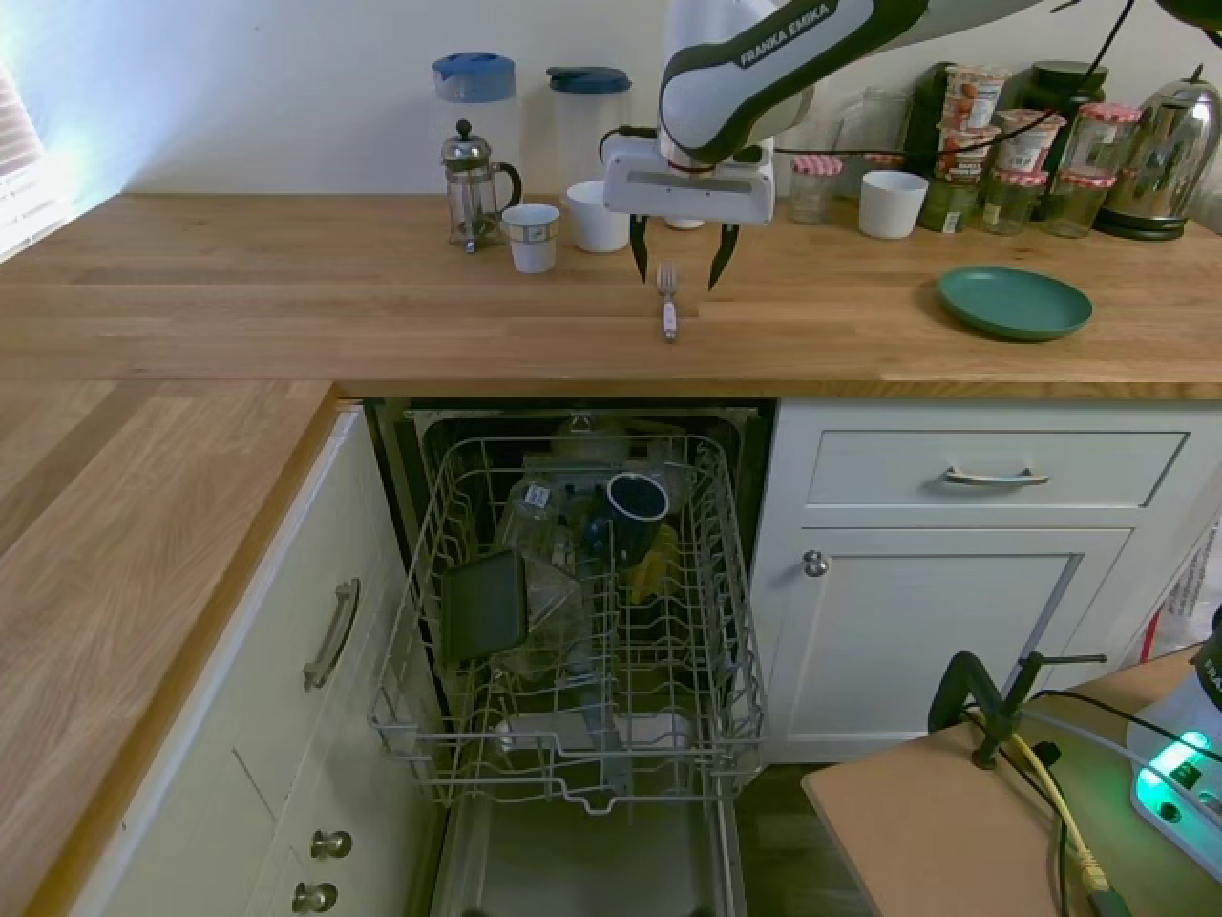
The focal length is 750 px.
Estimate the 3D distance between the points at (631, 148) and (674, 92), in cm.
18.5
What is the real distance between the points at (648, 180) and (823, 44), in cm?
31.4
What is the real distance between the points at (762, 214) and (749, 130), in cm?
21.1
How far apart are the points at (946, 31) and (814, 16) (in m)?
0.10
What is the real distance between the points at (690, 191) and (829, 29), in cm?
30.7
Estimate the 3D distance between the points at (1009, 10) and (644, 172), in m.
0.40
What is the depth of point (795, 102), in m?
0.69
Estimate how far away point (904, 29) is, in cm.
54.4
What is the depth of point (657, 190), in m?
0.86
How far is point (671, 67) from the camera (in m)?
0.67
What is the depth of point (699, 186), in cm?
85.7
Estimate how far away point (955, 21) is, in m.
0.54
